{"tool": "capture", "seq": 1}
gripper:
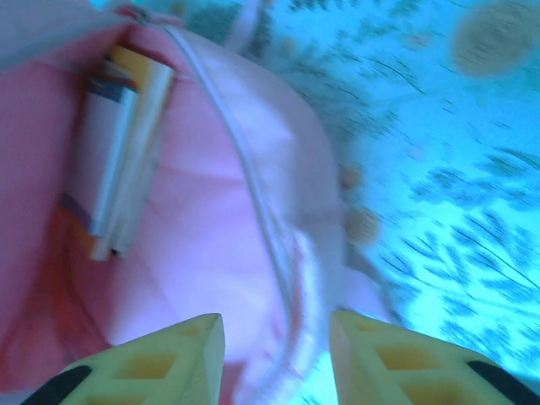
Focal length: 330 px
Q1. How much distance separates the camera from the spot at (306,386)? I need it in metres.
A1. 0.255 metres

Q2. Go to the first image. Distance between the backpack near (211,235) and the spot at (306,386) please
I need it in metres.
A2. 0.139 metres

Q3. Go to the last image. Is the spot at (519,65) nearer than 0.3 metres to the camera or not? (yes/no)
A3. yes

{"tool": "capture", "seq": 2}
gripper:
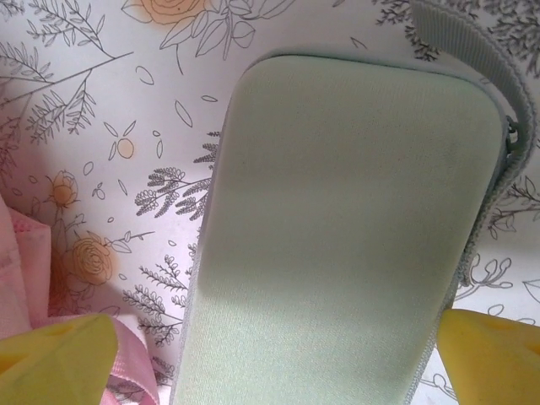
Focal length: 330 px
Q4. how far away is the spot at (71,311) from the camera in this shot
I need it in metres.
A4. 0.184 metres

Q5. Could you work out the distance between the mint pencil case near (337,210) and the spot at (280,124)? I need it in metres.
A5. 0.027 metres

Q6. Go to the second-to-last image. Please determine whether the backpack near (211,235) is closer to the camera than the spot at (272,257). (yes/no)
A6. no

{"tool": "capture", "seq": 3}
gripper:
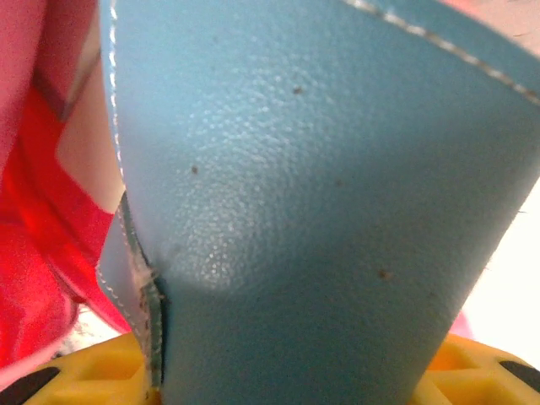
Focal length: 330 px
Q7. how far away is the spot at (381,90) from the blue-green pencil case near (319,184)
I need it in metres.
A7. 0.015 metres

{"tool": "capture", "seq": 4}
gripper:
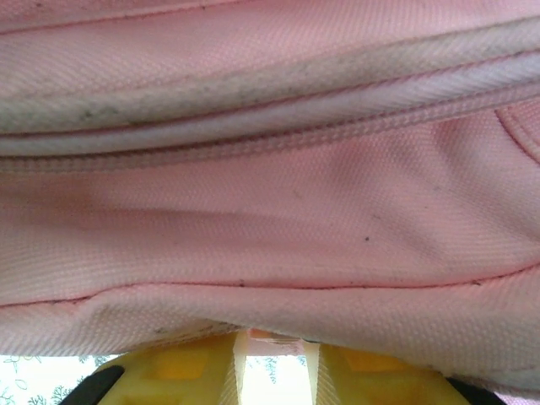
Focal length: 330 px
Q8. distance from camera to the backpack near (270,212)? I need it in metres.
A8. 0.079 metres

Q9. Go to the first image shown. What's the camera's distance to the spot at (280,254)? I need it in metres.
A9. 0.174 metres

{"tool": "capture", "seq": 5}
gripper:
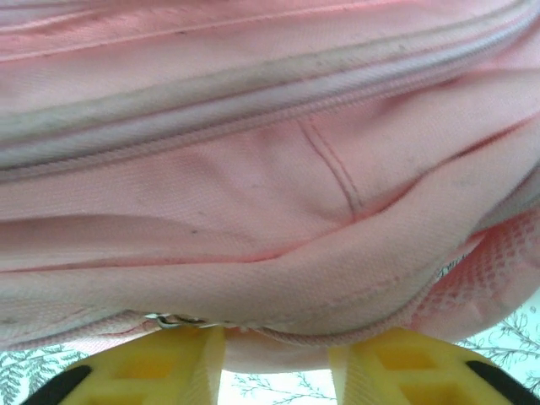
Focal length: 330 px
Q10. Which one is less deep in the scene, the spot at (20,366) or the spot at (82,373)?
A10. the spot at (82,373)

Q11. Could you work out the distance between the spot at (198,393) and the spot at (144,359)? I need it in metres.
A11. 0.015 metres

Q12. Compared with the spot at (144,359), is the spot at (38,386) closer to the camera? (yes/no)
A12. no

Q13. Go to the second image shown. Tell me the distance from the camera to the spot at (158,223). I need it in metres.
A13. 0.154 metres

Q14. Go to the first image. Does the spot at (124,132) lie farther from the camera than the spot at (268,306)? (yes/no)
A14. yes

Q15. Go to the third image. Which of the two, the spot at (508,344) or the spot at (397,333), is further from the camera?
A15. the spot at (508,344)

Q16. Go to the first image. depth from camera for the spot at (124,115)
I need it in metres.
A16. 0.298 metres

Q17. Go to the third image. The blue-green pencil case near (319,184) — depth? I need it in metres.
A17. 0.046 metres

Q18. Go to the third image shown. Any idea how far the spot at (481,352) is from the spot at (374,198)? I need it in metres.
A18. 0.045 metres

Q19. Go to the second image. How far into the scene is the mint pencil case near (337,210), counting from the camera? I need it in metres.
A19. 0.088 metres

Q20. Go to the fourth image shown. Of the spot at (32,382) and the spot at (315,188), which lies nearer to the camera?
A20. the spot at (315,188)

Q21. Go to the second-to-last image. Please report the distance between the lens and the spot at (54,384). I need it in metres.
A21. 0.198 metres

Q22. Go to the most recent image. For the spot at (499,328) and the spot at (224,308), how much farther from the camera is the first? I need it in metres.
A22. 0.118 metres

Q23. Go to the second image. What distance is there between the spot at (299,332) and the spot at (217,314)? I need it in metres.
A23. 0.024 metres

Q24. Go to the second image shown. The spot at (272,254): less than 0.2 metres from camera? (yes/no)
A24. yes

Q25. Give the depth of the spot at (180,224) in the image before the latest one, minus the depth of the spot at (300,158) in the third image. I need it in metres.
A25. 0.031 metres

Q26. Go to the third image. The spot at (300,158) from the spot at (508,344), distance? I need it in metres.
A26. 0.202 metres

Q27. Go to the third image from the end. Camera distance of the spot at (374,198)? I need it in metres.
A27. 0.047 metres

